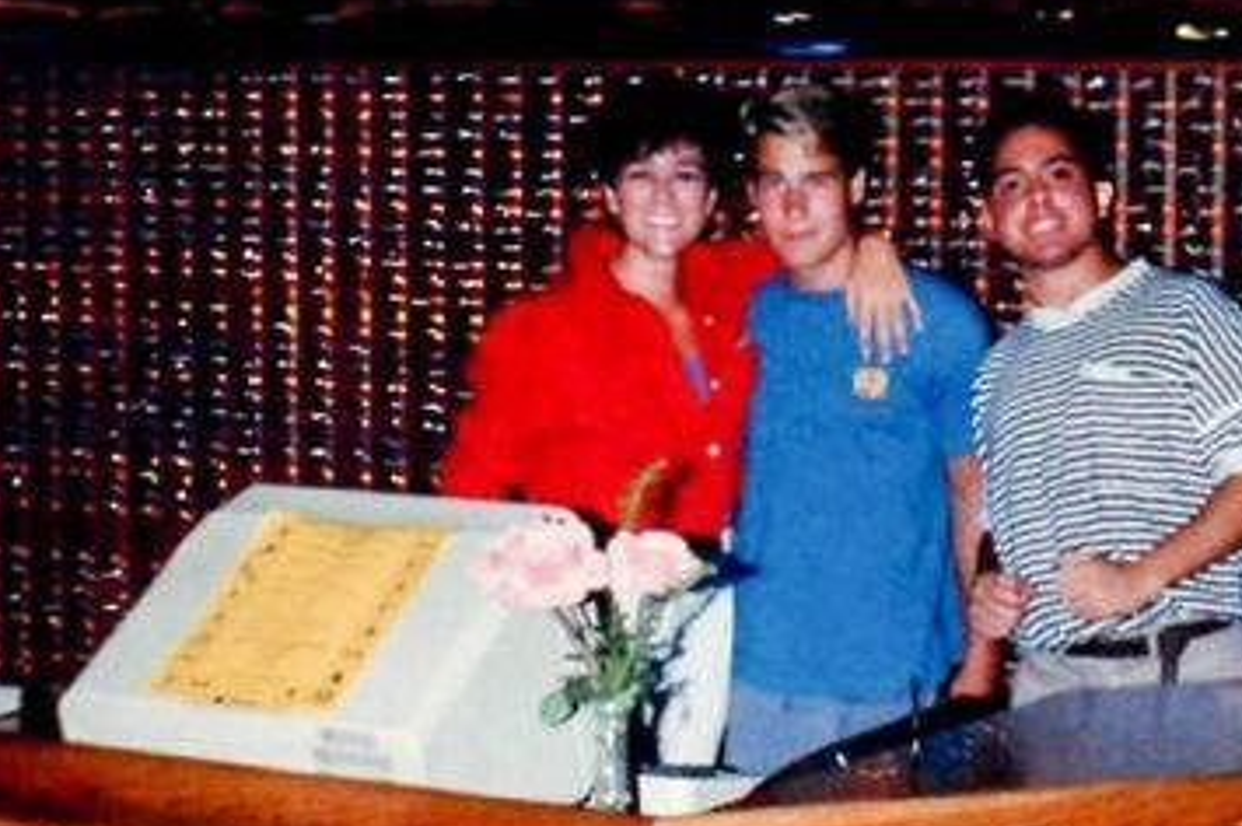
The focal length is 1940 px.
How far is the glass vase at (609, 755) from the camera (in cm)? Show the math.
Edge pixels: (609, 698), (609, 812)
True span ≈ 11.6 cm
Span in the image = 812 - 698 = 114 px
Depth = focal length * true span / span in the image = 1940 * 11.6 / 114 = 197.4 cm
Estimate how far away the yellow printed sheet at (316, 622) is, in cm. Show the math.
Edge pixels: (154, 690), (444, 532)
True span ≈ 35.4 cm
Span in the image = sqrt((444 - 154)^2 + (690 - 532)^2) = 330 px
Depth = focal length * true span / span in the image = 1940 * 35.4 / 330 = 208.1 cm
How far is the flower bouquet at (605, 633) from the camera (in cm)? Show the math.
Edge pixels: (509, 529), (631, 808)
True span ≈ 30.7 cm
Span in the image = sqrt((631 - 509)^2 + (808 - 529)^2) = 305 px
Depth = focal length * true span / span in the image = 1940 * 30.7 / 305 = 195.3 cm
